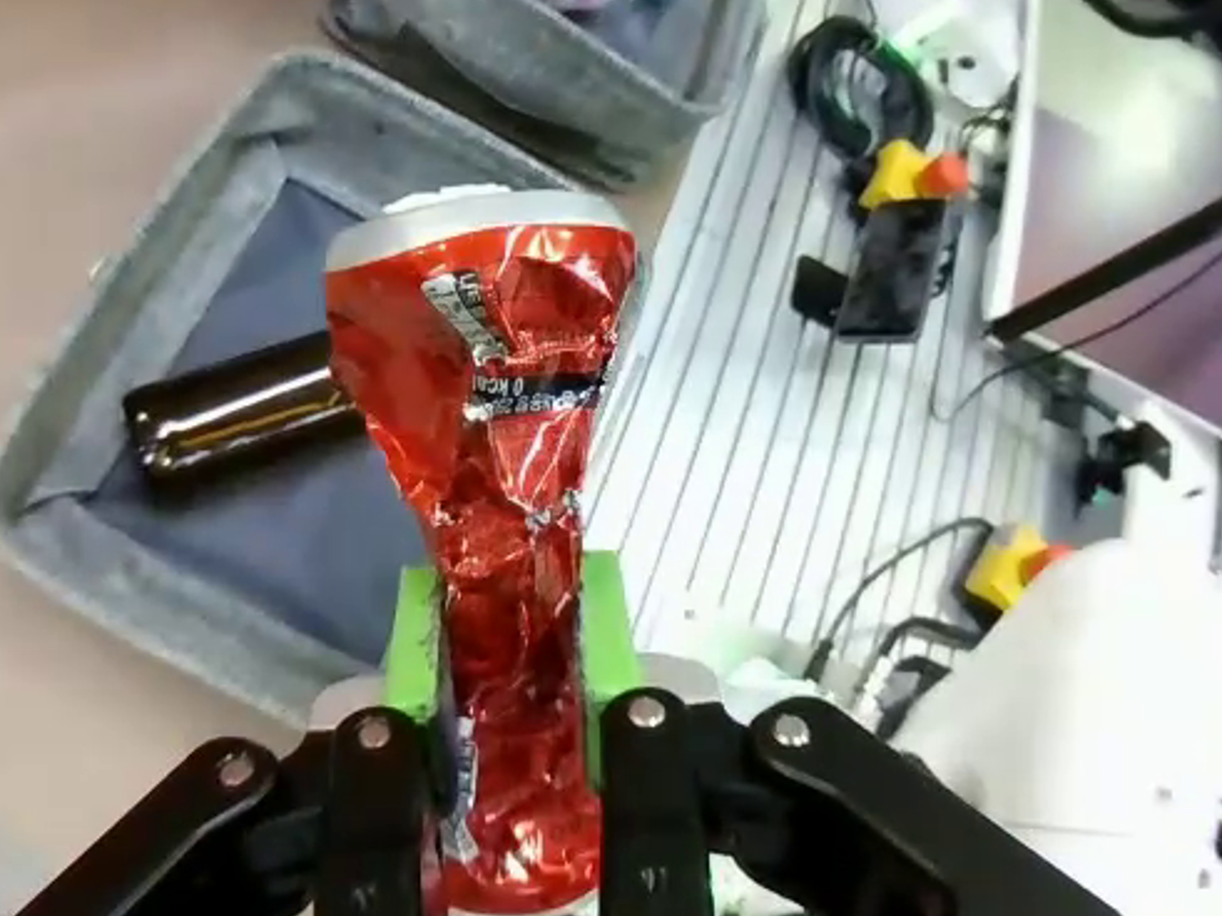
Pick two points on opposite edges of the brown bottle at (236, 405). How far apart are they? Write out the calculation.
Physical span ≈ 4.3 cm
Opposite edges: (223, 362), (251, 452)
Apparent span = √((251 − 223)² + (452 − 362)²) = 94 px
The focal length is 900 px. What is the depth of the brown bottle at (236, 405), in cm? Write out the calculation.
Depth = focal length × physical span ÷ apparent span = 900 × 4.3 ÷ 94 = 41.2 cm
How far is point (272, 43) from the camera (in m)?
0.502
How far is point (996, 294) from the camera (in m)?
0.765
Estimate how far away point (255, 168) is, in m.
0.465
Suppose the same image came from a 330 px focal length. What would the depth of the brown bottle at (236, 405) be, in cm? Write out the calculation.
Depth = focal length × physical span ÷ apparent span = 330 × 4.3 ÷ 94 = 15.1 cm
